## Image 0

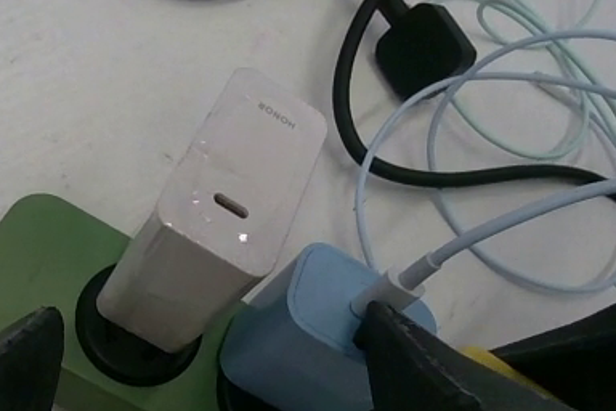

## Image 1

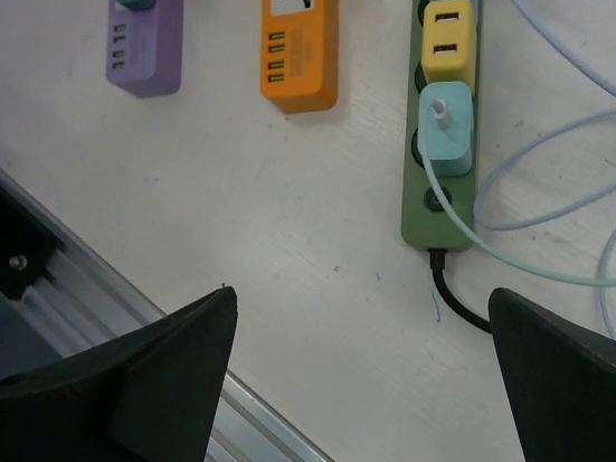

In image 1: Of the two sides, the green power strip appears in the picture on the right.
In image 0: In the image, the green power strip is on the left.
